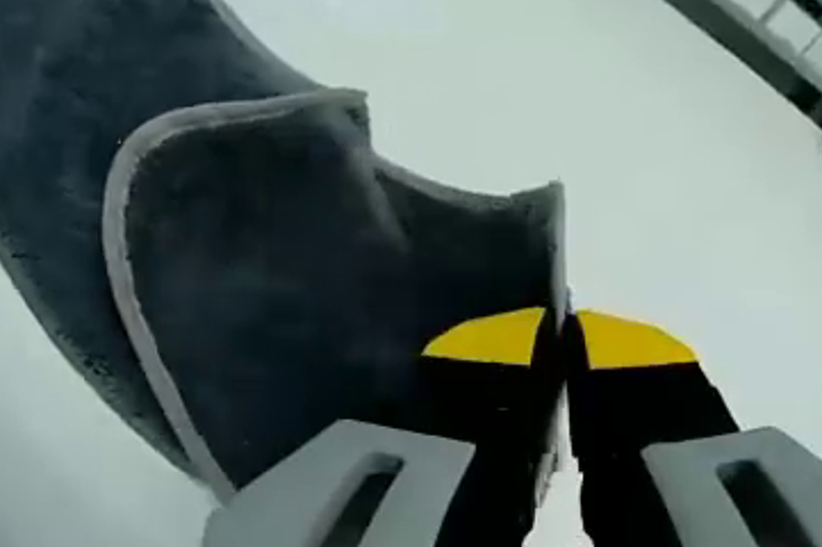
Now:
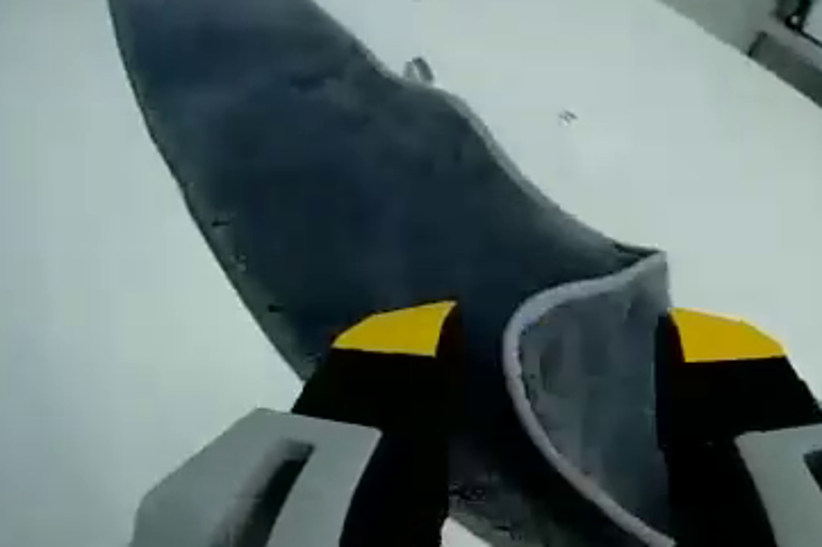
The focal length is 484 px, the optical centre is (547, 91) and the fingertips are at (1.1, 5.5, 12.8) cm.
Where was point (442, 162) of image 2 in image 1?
[156, 8]
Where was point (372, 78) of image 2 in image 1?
out of view
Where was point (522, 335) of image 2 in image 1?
[140, 163]
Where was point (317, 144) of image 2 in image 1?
[45, 2]
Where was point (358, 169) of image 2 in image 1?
[75, 21]
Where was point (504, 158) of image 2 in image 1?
out of view
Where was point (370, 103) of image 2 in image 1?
out of view
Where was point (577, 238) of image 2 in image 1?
[274, 76]
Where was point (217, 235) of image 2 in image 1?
out of view
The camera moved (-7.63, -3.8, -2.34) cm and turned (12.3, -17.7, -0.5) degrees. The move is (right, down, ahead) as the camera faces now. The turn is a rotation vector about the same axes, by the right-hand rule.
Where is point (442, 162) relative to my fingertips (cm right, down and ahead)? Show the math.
Same point in image 1: (156, 8)
Lens distortion: too large to triangulate
Depth by eye ≈ 26.7 cm
Right of the camera = (x − centre x) × depth ÷ focal length = (442 − 547) × 26.7 ÷ 484 = -5.8 cm
Down from the camera = (y − centre y) × depth ÷ focal length = (162 − 91) × 26.7 ÷ 484 = 3.9 cm
From the fingertips = (right, down, depth) − fingertips = (-5.8, 3.9, 26.7) − (1.1, 5.5, 12.8) = (-6.9, -1.6, 13.9) cm
Between the fingers? no
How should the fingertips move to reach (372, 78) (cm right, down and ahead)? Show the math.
Same point in image 1: out of view, so can't triangulate
Depth by eye ≈ 31.1 cm
Right of the camera ≈ -11.8 cm
Down from the camera ≈ -0.9 cm
From the fingertips = (right, down, depth) − fingertips = (-11.8, -0.9, 31.1) − (1.1, 5.5, 12.8) = (-12.9, -6.4, 18.3) cm
Between the fingers? no
